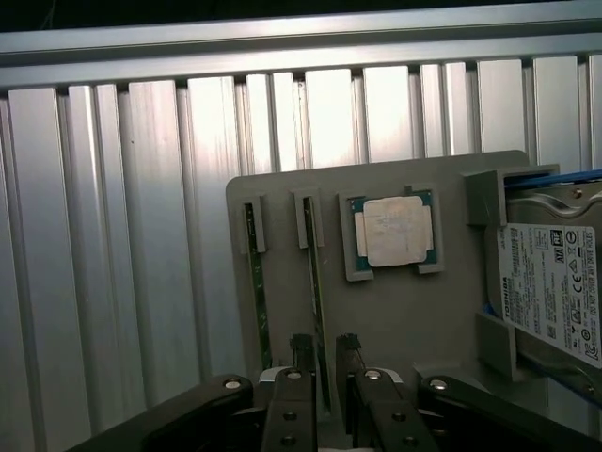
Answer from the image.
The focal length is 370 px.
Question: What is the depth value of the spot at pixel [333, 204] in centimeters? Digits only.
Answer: 24.7

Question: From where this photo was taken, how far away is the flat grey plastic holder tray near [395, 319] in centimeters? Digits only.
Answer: 25.1

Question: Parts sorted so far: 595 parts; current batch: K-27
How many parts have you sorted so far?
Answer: 595 parts

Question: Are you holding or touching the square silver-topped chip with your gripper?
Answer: No, neither

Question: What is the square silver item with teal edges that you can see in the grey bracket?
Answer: A computer processor

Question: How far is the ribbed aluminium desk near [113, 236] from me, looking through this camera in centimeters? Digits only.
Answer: 25.3

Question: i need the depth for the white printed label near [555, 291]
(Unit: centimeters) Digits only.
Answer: 18.1

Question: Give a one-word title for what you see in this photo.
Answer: Hardware

